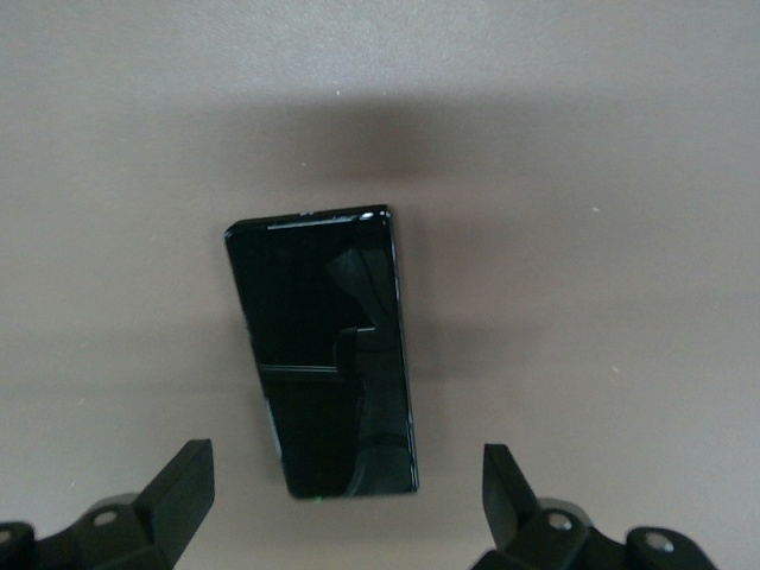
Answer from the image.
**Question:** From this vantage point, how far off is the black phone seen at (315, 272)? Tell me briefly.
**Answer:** Approximately 19.9 cm.

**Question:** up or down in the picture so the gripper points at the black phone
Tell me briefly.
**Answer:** Head up to aim at the black phone.

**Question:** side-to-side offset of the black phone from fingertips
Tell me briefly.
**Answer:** Close to 1.8 cm left.

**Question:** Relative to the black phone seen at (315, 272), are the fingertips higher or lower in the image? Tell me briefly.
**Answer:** The fingertips are lower in the image.

